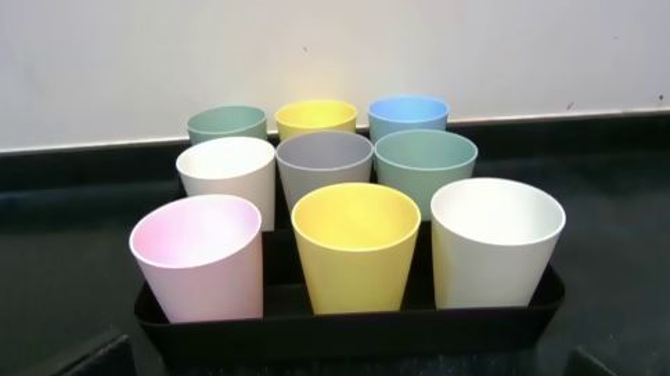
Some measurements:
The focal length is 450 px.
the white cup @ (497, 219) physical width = 6.5 centimeters.
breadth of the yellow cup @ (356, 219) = 6.5 centimeters.
